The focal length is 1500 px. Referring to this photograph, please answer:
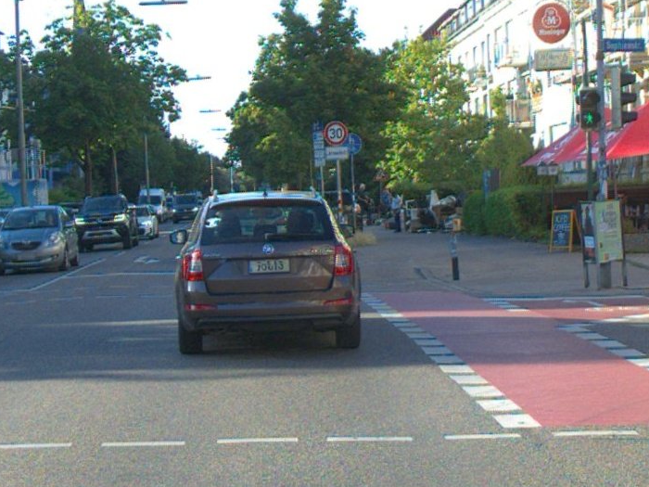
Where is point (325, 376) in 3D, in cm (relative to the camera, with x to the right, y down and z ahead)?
(1, 101, 1206)

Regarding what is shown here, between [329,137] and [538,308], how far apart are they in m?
21.1

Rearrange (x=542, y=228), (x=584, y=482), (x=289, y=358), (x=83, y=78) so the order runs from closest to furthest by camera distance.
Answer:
1. (x=584, y=482)
2. (x=289, y=358)
3. (x=542, y=228)
4. (x=83, y=78)

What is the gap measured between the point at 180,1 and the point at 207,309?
39689 millimetres

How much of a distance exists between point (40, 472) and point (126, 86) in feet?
214

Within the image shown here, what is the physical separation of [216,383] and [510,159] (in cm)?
3131

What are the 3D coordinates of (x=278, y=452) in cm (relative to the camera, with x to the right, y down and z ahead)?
(-26, 115, 864)

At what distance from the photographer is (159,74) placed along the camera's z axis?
70.4m

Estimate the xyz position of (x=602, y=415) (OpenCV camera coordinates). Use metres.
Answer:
(1.81, 1.07, 9.81)

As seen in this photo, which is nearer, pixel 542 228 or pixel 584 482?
pixel 584 482

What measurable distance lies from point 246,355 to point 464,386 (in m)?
2.94

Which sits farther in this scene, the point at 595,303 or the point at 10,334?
the point at 595,303

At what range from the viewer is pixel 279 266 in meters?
13.0

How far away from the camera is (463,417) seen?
9.85 m

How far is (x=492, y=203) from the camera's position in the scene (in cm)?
4078

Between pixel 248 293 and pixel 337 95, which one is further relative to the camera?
pixel 337 95

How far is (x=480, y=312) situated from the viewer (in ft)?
58.4

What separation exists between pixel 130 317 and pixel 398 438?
32.4 ft

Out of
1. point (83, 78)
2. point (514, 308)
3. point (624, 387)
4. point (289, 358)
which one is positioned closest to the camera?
point (624, 387)

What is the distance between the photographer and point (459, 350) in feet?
44.8

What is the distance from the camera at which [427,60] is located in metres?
75.8

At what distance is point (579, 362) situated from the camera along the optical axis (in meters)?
12.5

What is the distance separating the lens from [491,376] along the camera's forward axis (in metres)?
11.9
